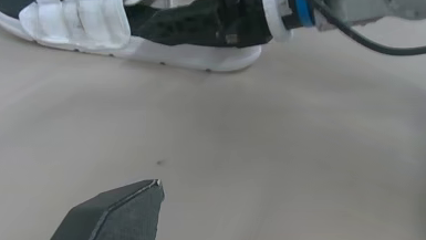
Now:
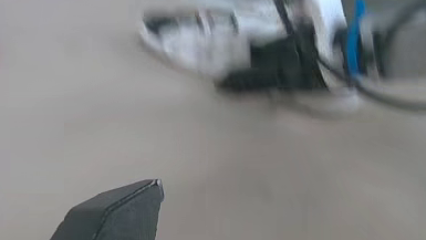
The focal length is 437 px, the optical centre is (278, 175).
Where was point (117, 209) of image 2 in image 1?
on the gripper
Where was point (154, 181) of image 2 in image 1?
on the gripper
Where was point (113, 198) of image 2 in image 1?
on the gripper
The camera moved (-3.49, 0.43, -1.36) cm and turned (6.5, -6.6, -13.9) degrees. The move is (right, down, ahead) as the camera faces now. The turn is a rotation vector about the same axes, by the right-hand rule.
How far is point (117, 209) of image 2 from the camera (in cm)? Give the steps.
Match in image 1: it moves with the camera, so can't triangulate
Estimated depth ≈ 7.6 cm
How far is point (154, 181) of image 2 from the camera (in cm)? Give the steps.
Match in image 1: it moves with the camera, so can't triangulate
Estimated depth ≈ 9.5 cm
